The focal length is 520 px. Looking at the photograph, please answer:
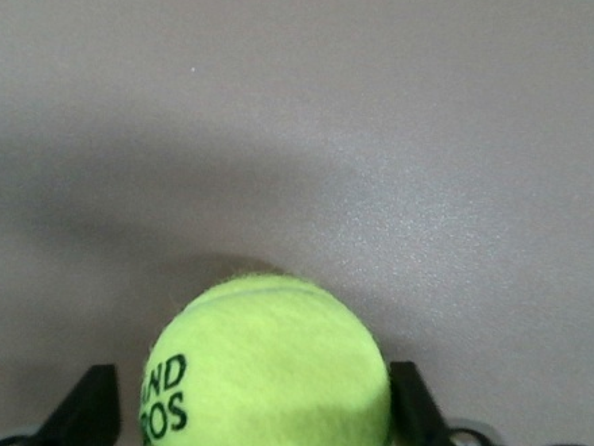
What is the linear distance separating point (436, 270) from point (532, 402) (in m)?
0.056

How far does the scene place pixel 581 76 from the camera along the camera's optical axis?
7.18 inches

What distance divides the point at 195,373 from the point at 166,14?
0.387 feet

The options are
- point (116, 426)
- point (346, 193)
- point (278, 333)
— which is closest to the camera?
point (278, 333)

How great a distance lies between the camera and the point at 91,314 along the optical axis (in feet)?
0.560

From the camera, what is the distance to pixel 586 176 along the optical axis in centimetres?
18.2

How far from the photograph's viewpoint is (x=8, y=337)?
169mm

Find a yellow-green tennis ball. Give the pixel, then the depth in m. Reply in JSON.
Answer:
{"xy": [258, 393], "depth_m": 0.116}

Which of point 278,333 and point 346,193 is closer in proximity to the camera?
point 278,333

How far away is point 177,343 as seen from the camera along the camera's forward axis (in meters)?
0.126

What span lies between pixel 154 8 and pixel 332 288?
111mm

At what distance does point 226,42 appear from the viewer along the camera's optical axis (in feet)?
0.566

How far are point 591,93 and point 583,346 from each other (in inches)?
3.47

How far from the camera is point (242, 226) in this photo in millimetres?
174

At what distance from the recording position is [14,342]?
16.9cm

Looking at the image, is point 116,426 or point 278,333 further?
point 116,426

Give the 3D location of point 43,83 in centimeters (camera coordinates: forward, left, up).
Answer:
(16.8, 8.4, 4.6)

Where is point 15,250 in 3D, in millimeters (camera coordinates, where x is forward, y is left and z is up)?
(168, 92, -9)
